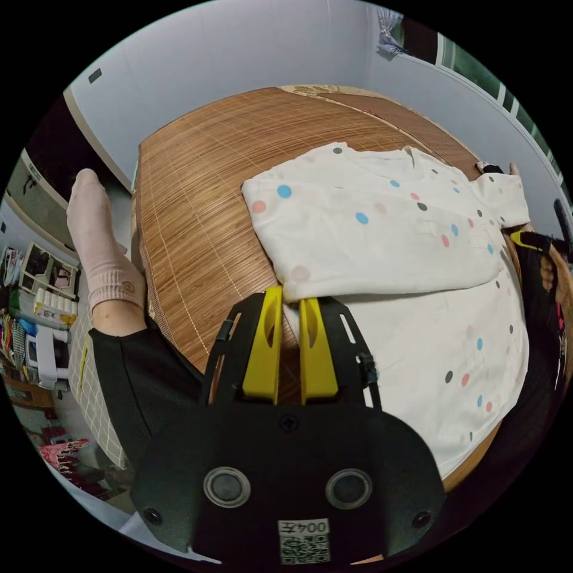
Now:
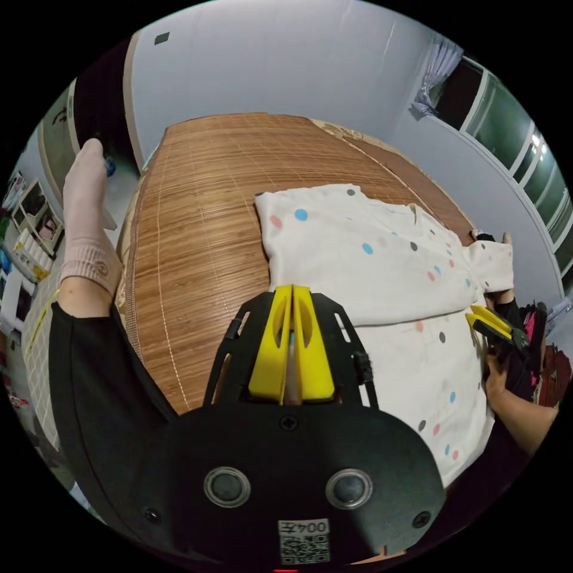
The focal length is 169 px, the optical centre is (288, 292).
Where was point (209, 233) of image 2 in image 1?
[209, 233]
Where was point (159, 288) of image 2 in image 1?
[180, 295]
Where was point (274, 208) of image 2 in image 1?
[261, 192]
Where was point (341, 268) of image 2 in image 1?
[339, 232]
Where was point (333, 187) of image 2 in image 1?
[318, 150]
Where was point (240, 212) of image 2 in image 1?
[232, 204]
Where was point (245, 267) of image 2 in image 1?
[249, 254]
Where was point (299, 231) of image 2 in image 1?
[292, 209]
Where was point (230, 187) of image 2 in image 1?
[217, 182]
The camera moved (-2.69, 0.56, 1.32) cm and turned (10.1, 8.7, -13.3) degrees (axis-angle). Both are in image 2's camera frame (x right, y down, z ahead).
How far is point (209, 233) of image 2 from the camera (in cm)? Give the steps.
In image 1: (209, 233)
Lens distortion: too large to triangulate
Depth ≈ 25.0 cm
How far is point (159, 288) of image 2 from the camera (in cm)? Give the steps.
In image 1: (180, 295)
Lens distortion: too large to triangulate
Depth ≈ 19.4 cm
